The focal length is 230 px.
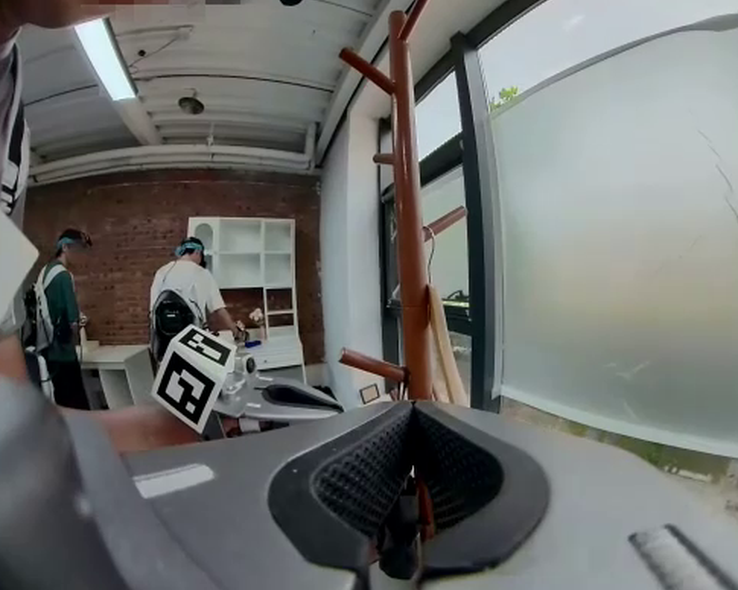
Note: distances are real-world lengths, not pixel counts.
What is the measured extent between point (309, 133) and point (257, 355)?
2.22m

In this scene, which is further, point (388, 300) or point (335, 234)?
point (335, 234)

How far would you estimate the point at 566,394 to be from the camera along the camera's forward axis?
0.59 metres

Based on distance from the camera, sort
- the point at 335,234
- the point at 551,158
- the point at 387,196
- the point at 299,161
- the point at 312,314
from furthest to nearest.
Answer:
the point at 312,314 > the point at 299,161 > the point at 335,234 > the point at 387,196 > the point at 551,158

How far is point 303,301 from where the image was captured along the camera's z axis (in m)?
2.66

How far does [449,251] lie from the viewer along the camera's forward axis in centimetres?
121.8

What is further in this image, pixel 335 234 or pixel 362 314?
pixel 335 234

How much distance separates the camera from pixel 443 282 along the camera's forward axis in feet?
4.24

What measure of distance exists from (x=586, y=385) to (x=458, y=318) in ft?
1.93

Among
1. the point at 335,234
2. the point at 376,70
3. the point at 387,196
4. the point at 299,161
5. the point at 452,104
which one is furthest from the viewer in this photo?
the point at 299,161

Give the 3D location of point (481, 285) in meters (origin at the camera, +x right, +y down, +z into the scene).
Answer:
(0.439, -0.037, 0.828)

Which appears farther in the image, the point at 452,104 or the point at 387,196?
the point at 387,196

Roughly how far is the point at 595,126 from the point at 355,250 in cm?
149.5

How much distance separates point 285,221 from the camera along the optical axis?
225.6 cm

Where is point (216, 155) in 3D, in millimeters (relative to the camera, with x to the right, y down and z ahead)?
(-1578, -1342, 1947)

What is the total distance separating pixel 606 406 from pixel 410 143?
915 mm

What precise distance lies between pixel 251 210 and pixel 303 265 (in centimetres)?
83.7

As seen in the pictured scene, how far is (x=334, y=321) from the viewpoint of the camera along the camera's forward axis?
213.4 centimetres

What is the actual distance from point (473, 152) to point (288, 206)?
223.6cm

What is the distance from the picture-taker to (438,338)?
0.23 meters

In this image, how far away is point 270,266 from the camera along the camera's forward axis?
2.27 meters

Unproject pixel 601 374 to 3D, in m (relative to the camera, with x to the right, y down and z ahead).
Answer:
(0.716, 0.271, 0.480)

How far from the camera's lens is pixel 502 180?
2.606 ft
